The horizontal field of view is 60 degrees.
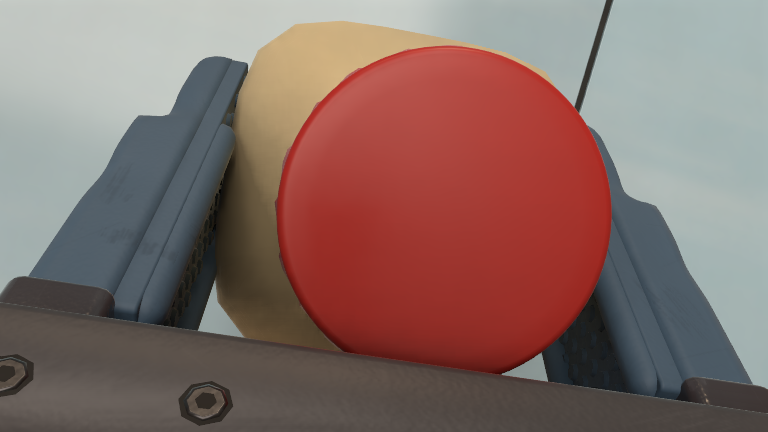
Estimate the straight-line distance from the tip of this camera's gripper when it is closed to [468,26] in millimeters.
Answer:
140

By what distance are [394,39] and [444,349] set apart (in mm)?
65

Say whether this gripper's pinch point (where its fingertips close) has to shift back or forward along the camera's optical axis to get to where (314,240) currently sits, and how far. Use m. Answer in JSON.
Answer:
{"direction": "back", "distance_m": 0.080}

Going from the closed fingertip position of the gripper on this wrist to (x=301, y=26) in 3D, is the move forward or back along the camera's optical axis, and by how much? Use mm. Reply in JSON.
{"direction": "back", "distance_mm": 32}

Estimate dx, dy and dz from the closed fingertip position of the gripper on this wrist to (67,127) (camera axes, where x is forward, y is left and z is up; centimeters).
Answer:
(10.9, 12.8, 1.9)

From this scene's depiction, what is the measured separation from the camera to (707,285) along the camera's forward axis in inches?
11.36

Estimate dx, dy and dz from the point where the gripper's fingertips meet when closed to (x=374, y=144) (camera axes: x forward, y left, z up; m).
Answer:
(-0.080, 0.003, -0.009)

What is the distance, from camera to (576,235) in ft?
0.248

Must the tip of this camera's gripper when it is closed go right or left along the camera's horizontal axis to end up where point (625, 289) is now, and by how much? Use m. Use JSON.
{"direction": "right", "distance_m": 0.036}

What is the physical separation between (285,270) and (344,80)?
2.2cm

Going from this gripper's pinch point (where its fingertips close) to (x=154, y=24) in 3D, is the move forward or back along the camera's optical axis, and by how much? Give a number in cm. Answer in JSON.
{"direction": "forward", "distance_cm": 11.0}

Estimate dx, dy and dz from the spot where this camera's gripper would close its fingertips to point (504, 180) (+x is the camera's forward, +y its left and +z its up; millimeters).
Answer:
(-78, -11, -12)

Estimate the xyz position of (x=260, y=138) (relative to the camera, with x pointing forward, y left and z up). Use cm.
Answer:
(11.5, 2.1, 1.3)

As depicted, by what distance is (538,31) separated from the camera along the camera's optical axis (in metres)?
0.276

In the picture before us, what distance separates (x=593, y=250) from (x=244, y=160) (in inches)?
2.58

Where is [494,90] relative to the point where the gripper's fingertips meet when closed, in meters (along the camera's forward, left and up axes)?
(-0.079, -0.010, -0.002)

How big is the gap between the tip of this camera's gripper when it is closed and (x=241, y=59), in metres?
0.136

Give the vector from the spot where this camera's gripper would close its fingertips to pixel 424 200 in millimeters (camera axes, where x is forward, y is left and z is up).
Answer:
(-79, -2, -15)

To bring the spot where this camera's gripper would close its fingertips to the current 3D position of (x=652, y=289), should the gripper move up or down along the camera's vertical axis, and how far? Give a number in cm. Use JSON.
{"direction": "down", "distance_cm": 2.8}

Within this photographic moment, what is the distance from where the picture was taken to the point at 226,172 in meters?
0.124
